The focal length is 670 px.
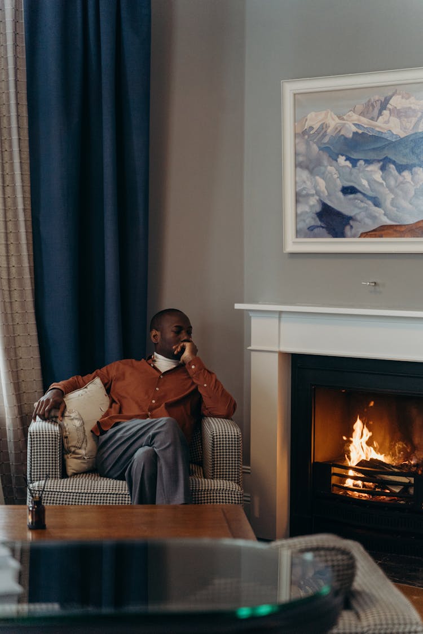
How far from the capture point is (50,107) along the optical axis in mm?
3316

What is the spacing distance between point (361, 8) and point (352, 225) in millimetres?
986

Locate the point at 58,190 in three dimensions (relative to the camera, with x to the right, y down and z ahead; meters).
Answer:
(-0.76, -0.63, 3.34)

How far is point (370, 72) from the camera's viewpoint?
302 centimetres

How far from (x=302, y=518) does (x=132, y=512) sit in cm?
128

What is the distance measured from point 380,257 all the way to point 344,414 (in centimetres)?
81

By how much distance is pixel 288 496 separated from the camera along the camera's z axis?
331cm

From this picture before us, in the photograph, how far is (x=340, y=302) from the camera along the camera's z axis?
319cm

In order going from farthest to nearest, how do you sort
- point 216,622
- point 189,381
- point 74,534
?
point 189,381
point 74,534
point 216,622

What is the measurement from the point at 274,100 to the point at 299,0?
470 mm

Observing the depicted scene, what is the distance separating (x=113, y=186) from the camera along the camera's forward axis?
3402 millimetres

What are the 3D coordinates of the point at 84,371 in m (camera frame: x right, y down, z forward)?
(-0.67, 0.29, 3.59)

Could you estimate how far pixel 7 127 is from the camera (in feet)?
10.8

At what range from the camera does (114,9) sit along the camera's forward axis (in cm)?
337

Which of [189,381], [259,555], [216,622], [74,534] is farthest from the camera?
[189,381]

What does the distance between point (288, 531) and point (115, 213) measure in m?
1.80

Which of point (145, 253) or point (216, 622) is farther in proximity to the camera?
point (145, 253)

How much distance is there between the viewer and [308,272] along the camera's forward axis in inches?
128

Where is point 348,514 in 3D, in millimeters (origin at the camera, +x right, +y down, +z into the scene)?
(647, 934, 3191)

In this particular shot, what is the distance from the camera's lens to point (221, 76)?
11.3 ft

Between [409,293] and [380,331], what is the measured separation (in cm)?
22

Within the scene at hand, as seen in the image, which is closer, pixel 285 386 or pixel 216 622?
pixel 216 622
